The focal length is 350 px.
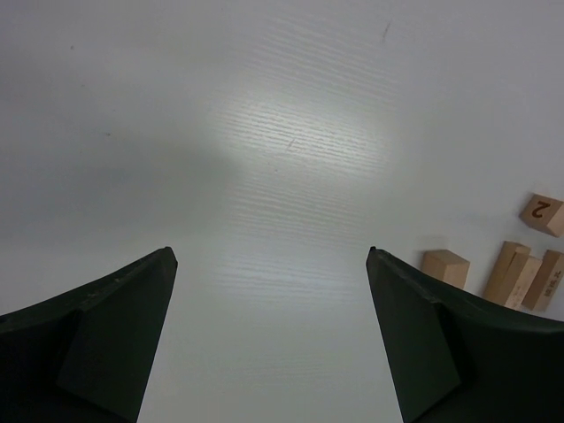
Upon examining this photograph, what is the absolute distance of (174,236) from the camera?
0.847 feet

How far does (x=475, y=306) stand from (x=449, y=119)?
26.3cm

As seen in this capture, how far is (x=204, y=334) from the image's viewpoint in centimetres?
29.3

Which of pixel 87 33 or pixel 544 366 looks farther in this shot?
pixel 87 33

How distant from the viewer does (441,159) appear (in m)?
0.312

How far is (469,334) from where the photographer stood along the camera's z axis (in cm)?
6.6

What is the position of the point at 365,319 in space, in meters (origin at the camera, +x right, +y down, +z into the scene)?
(0.083, 0.108, 0.344)

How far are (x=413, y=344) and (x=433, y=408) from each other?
1.6cm

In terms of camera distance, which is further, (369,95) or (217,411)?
(217,411)

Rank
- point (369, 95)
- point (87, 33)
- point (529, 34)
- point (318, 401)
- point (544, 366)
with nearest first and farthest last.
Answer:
point (544, 366)
point (87, 33)
point (369, 95)
point (529, 34)
point (318, 401)

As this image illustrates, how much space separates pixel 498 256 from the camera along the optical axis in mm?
378

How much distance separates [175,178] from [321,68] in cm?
13.2

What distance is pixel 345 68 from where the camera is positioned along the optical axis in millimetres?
257

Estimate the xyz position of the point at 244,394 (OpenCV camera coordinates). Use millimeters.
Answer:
(-35, 173, 327)

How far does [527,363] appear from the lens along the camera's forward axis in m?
0.052

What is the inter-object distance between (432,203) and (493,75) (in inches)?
4.81

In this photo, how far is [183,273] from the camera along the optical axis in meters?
0.269

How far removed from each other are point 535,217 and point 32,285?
45.4cm

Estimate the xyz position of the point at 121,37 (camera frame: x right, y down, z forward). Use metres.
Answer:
(-0.097, -0.105, 0.209)

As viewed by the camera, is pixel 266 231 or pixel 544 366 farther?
pixel 266 231

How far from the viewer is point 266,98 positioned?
247 millimetres

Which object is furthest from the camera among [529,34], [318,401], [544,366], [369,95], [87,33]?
[318,401]

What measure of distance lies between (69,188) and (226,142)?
10.7 cm
